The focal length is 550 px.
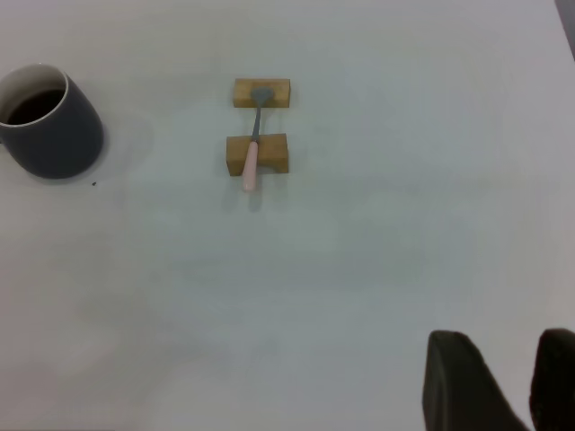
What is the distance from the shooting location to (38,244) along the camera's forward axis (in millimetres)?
535

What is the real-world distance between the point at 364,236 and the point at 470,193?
113mm

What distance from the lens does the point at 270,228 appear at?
0.53 m

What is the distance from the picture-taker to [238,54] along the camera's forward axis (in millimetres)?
640

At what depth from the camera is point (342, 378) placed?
45.5 cm

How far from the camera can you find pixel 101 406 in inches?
18.02

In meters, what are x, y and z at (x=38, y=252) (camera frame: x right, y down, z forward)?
(-0.236, 0.031, 0.531)

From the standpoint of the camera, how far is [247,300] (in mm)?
494

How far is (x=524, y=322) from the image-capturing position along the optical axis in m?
0.47

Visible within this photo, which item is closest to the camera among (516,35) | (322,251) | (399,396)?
(399,396)

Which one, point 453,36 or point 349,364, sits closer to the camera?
point 349,364

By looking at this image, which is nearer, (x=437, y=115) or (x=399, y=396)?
(x=399, y=396)

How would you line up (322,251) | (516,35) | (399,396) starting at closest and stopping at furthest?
(399,396) < (322,251) < (516,35)

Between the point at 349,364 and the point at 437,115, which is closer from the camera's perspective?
the point at 349,364

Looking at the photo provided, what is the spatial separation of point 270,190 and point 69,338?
0.755 feet

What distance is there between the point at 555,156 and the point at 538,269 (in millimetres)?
128

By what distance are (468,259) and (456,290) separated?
0.107 feet

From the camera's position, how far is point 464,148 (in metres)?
0.56

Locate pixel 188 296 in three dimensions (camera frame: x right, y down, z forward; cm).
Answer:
(-8.7, 7.0, 49.9)

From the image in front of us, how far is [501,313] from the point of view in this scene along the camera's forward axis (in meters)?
0.47

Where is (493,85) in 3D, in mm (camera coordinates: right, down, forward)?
(226, -145, 593)

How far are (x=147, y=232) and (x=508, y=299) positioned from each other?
1.107ft

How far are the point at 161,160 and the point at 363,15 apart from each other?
0.984 ft
